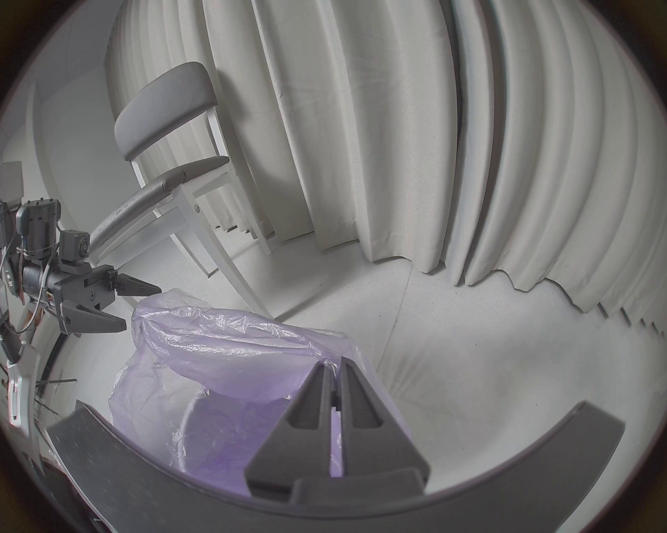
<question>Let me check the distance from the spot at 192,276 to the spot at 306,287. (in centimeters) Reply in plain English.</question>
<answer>Between the spot at 192,276 and the spot at 306,287, the distance is 66.5 cm.</answer>
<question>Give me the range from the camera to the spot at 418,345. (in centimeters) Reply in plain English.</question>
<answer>In camera coordinates, the spot at 418,345 has a depth of 38.1 cm.</answer>
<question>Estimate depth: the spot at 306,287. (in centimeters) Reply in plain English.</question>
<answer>From the viewpoint of this photo, the spot at 306,287 is 58.7 cm away.</answer>
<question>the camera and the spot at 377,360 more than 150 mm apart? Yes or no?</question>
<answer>yes</answer>
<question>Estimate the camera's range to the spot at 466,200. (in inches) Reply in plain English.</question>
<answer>In camera coordinates, the spot at 466,200 has a depth of 12.4 in.</answer>
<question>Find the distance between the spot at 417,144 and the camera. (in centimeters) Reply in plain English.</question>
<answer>The distance from the camera to the spot at 417,144 is 33.7 cm.</answer>
